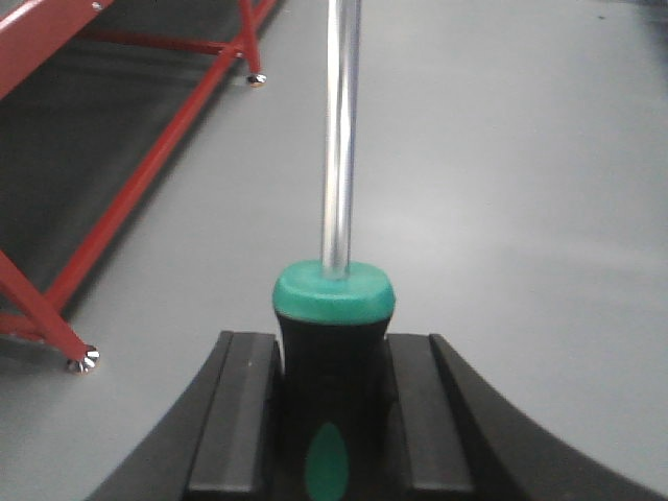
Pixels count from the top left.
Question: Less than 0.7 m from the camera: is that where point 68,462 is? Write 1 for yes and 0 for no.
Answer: 0

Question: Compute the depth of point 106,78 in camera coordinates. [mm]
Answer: Approx. 2210 mm.

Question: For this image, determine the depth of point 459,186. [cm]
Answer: Approx. 173.4 cm.

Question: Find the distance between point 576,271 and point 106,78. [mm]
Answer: Approx. 1968 mm.

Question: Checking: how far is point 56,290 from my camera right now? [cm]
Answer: Approx. 127.4 cm.

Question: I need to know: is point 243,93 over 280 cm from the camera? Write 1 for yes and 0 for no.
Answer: 0

